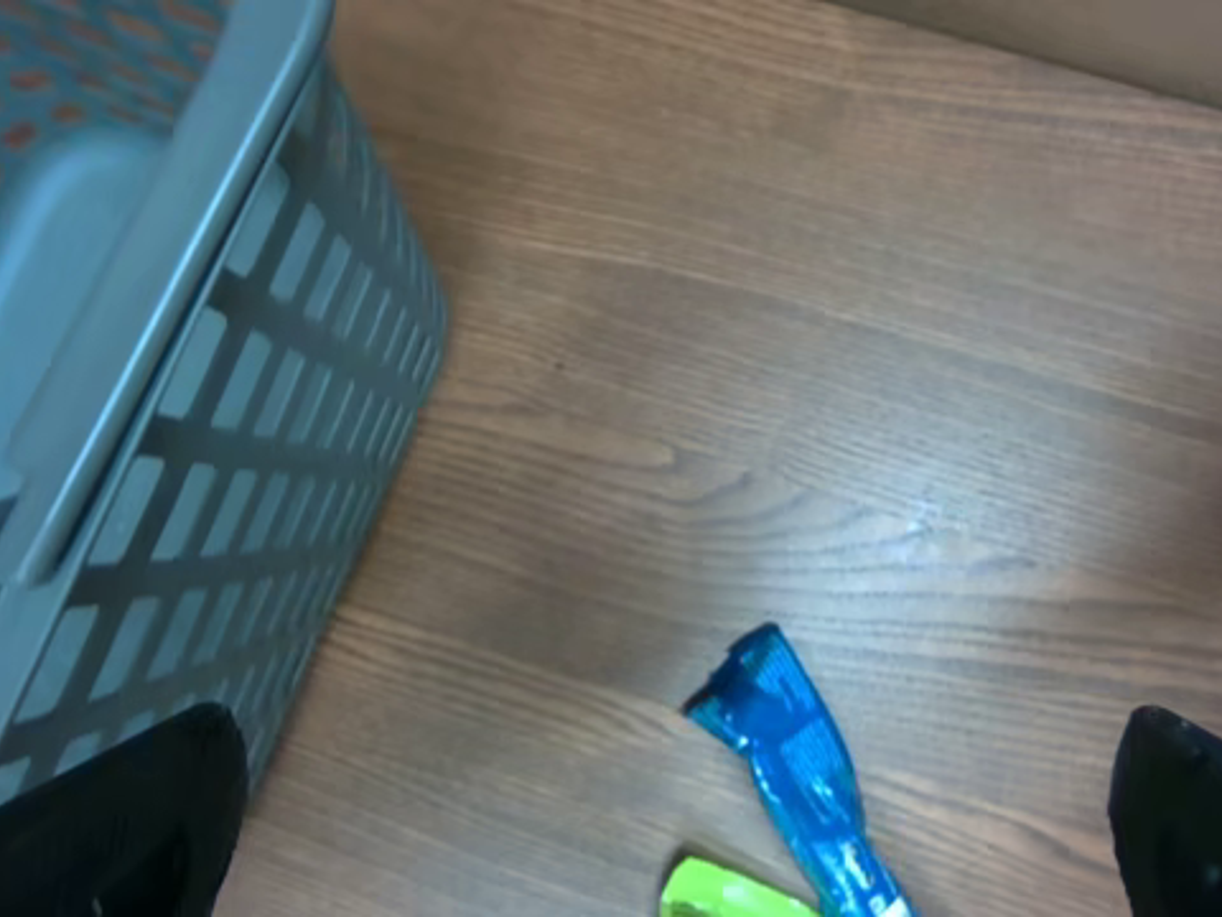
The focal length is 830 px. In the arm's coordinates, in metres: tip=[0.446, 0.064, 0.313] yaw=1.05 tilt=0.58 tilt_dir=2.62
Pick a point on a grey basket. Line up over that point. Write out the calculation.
Grey basket: pixel (148, 309)
Where the gripper would land: (661, 605)
Gap right in the image: about -0.095 m
Gap up in the image: about 0.067 m
Image right, in the arm's axes = (cos(yaw), sin(yaw)) = (cos(1.05), sin(1.05)) = (0.498, 0.867)
Image up, in the arm's axes = (-sin(yaw), cos(yaw)) = (-0.867, 0.498)
Move = gap right * image right + gap up * image up = -0.095 * (0.498, 0.867) + 0.067 * (-0.867, 0.498) = (-0.105, -0.049) m
New position = tip + move = (0.446, 0.064) + (-0.105, -0.049) = (0.341, 0.015) m
Distance to move = sqrt((-0.105)^2 + (-0.049)^2) = 0.116 m
Lined up already (within 0.02 m)? 0.116 >= 0.02, so no
